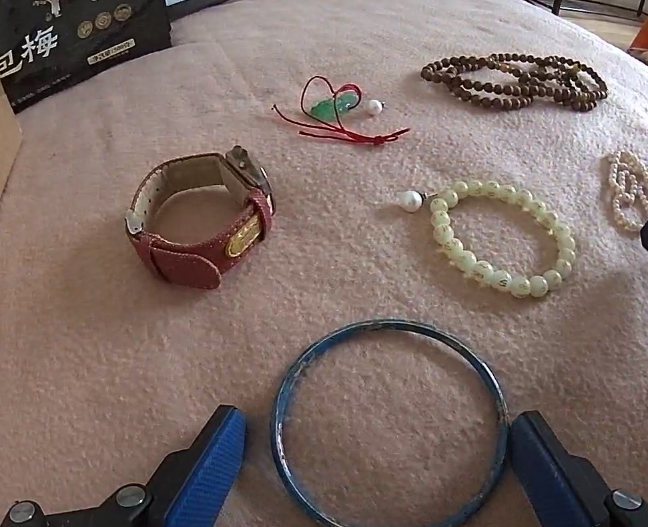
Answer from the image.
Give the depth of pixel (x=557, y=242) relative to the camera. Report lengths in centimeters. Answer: 15.2 centimetres.
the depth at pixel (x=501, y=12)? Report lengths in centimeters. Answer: 36.5 centimetres.
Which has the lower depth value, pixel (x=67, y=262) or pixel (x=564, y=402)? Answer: Pixel (x=564, y=402).
